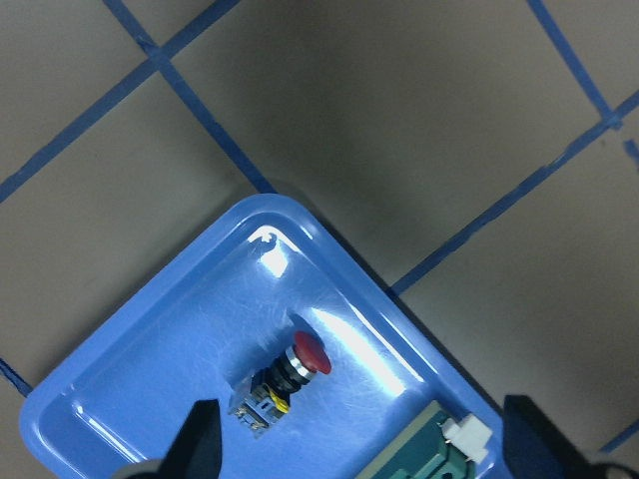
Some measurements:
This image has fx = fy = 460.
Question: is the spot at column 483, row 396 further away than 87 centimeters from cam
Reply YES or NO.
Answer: NO.

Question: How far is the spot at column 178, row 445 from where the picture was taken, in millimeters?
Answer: 118 millimeters.

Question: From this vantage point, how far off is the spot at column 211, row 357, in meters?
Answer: 0.329 meters.

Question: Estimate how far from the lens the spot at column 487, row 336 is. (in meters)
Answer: 0.351 meters.

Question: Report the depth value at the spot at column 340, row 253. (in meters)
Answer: 0.310 meters.

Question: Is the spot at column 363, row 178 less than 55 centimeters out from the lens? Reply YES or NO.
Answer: YES.

